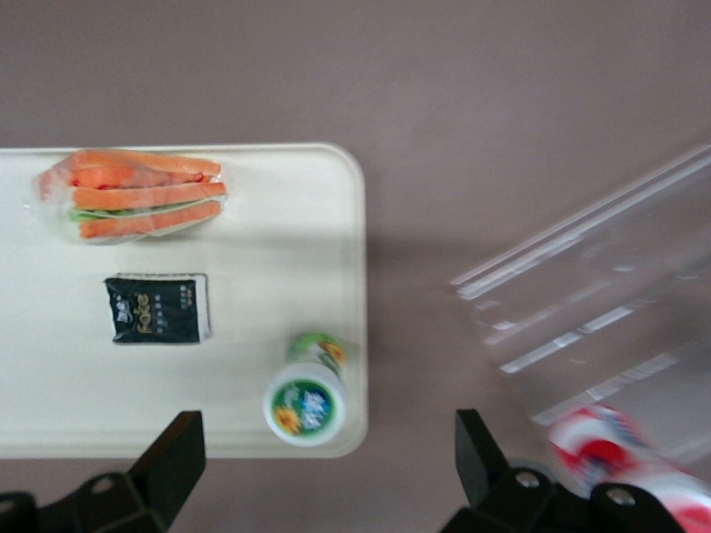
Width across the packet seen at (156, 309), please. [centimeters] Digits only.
7.2
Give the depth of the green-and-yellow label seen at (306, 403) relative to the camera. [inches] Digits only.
11.4
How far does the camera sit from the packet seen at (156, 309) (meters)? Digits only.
0.335
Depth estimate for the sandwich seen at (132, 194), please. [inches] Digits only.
10.7
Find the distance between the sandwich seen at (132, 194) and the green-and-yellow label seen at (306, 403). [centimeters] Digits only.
17.7
